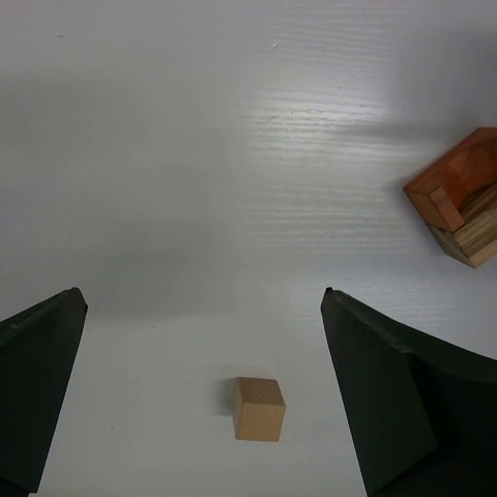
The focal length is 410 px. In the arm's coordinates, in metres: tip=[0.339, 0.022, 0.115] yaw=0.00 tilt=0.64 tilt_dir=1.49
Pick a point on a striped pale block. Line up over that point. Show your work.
Striped pale block: at (496, 223)
Where the gripper would land: (197, 239)
Gap right in the image ≈ 0.176 m
Gap up in the image ≈ 0.012 m
Image right, in the arm's axes = (cos(yaw), sin(yaw)) = (cos(0.00), sin(0.00)) = (1.000, 0.000)
Image up, in the arm's axes = (-sin(yaw), cos(yaw)) = (0.000, 1.000)
Move = gap right · image right + gap up · image up = 0.176 · (1.000, 0.000) + 0.012 · (0.000, 1.000) = (0.176, 0.012) m
Target = tip + move = (0.339, 0.022) + (0.176, 0.012) = (0.515, 0.034) m
Distance to move = √(0.176² + 0.012²) = 0.176 m
Lined up before the move (within 0.02 m)? 0.176 ≥ 0.02, so no
